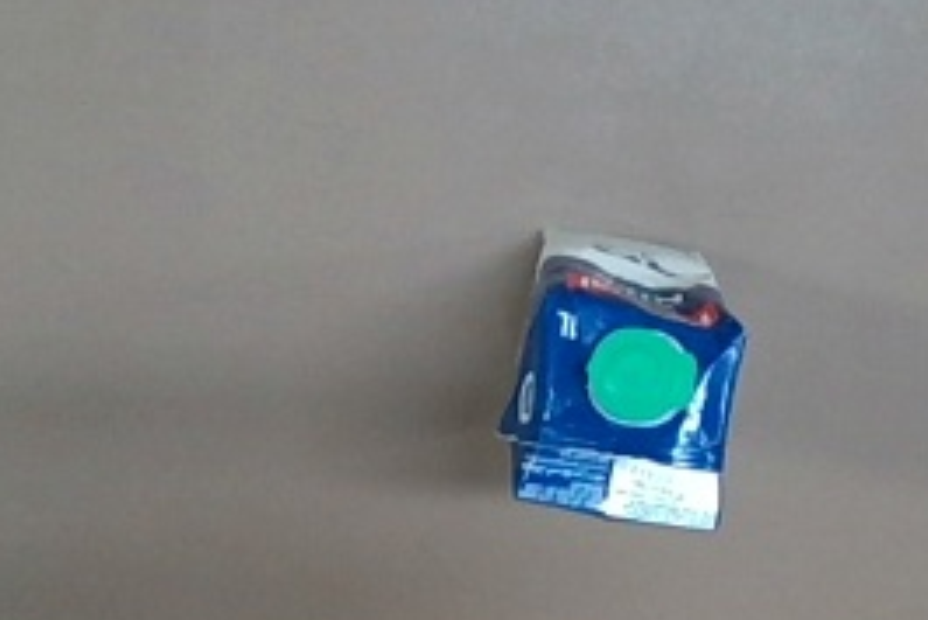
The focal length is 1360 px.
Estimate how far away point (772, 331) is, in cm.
64.8
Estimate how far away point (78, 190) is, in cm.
62.3
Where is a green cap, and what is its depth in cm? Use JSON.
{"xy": [642, 380], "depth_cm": 44.7}
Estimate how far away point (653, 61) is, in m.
0.619
